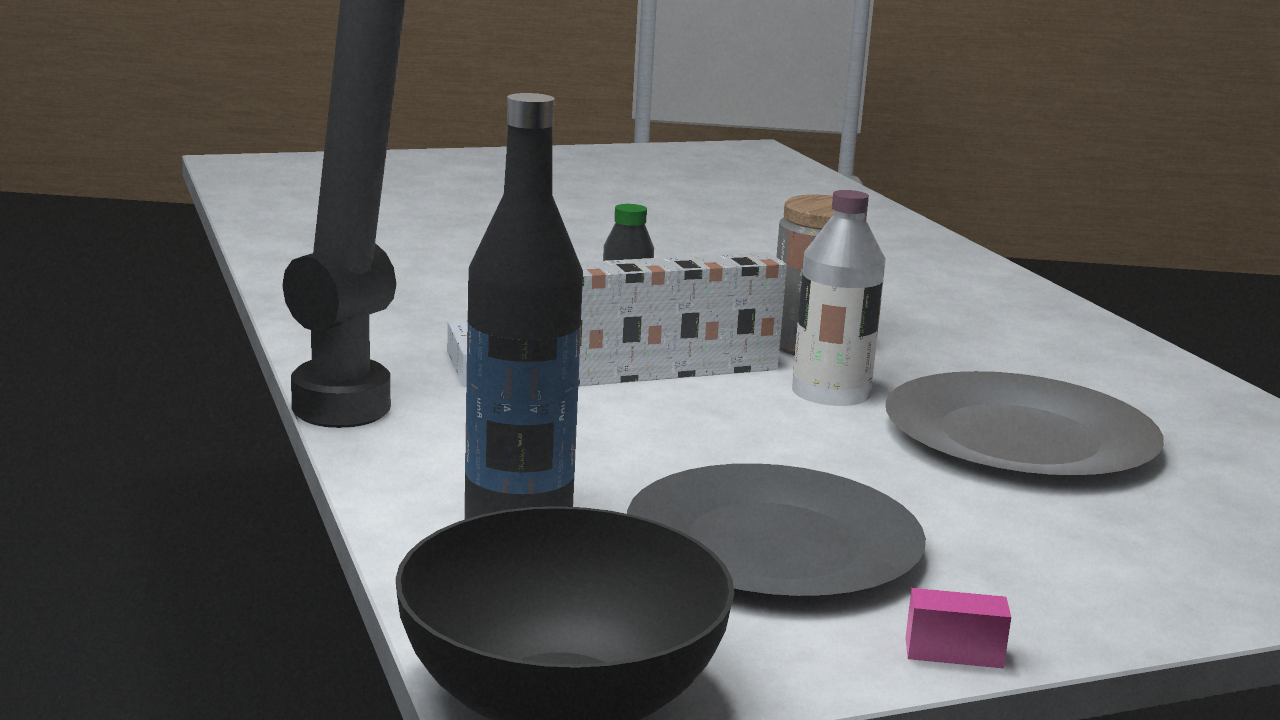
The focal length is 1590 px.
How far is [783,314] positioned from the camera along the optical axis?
1473 millimetres

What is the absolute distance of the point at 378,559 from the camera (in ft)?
3.463

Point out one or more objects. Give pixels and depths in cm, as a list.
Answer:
- bottle [523, 333]: 103.0 cm
- box [680, 317]: 138.8 cm

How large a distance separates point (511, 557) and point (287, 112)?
3.386 metres

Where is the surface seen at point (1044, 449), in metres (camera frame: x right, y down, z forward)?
(0.328, 0.072, 1.287)

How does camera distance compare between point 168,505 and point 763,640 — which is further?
point 168,505

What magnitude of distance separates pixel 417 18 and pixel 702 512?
313.7 centimetres

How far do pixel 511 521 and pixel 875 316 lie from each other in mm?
495

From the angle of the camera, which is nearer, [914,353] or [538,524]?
[538,524]

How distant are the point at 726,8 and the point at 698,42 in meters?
0.078

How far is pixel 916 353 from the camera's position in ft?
4.939

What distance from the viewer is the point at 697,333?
139.9cm

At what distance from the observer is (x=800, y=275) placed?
4.754ft

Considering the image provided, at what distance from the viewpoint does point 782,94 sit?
2.894 meters

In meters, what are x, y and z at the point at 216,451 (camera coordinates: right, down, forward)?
(-0.730, 0.158, 2.740)

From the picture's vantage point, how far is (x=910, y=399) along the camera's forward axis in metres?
1.352

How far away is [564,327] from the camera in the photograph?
1041mm

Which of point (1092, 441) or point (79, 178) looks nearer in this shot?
point (1092, 441)
